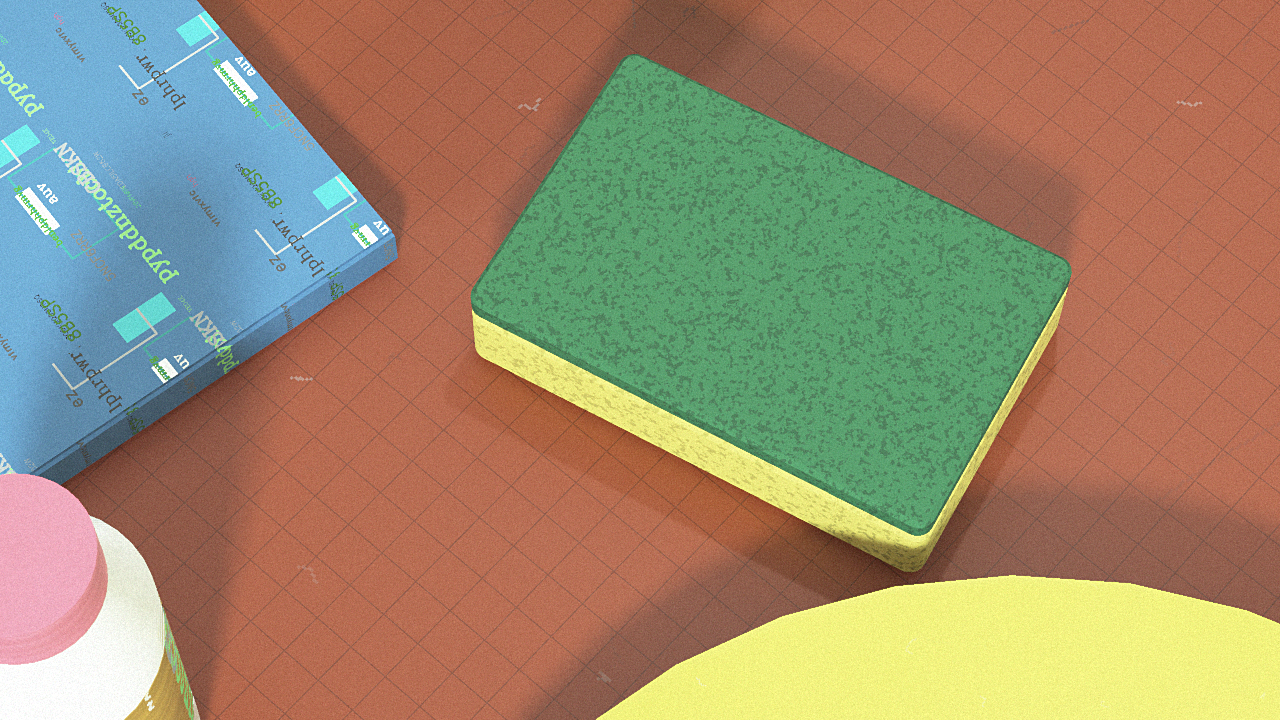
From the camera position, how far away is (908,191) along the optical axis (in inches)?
26.18

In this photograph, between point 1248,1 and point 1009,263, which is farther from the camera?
point 1248,1

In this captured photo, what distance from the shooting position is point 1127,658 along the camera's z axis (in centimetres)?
62.7

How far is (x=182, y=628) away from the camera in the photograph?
0.65 meters

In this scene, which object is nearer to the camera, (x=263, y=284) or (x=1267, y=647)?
(x=1267, y=647)

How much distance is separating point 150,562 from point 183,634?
0.056 ft

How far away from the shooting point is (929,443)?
2.101 feet

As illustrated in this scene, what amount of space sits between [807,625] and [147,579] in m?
0.13

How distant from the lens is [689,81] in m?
0.68

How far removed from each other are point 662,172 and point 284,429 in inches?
3.69

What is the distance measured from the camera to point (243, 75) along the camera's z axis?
27.30 inches

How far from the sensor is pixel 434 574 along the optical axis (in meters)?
0.66

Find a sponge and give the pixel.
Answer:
(770, 310)

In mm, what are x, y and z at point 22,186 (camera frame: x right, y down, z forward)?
(-129, -36, 681)

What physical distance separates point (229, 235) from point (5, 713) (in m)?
0.14

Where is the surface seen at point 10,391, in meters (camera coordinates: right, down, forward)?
(-0.127, 0.006, 0.661)

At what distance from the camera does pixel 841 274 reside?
657 mm

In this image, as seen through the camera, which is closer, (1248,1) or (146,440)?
(146,440)
